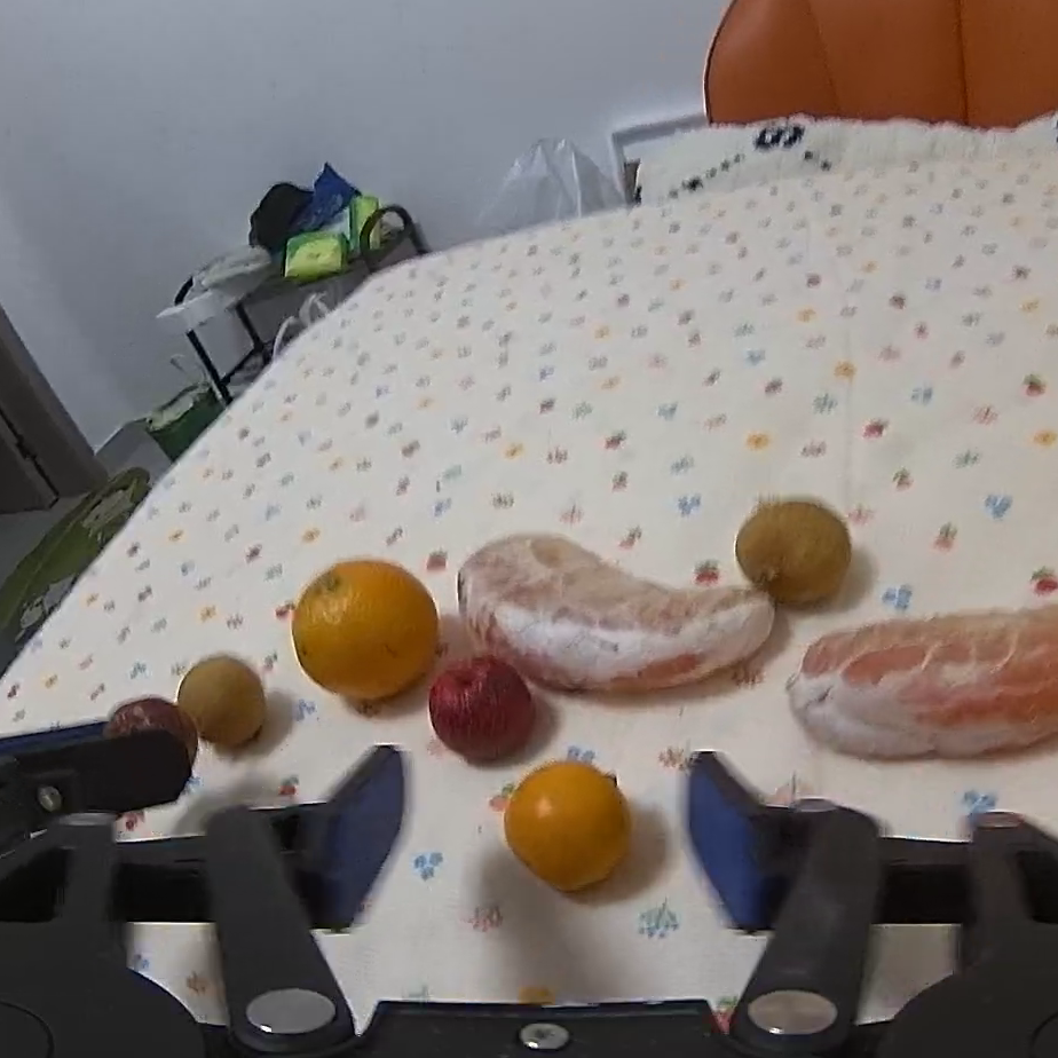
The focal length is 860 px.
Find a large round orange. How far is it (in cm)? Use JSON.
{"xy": [362, 629], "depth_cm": 21.1}
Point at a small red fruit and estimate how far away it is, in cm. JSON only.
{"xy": [483, 712], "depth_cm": 19.1}
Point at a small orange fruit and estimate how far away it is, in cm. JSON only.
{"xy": [566, 815], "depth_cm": 15.7}
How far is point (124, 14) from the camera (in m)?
1.598
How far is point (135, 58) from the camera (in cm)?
168.3
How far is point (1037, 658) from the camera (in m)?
0.140
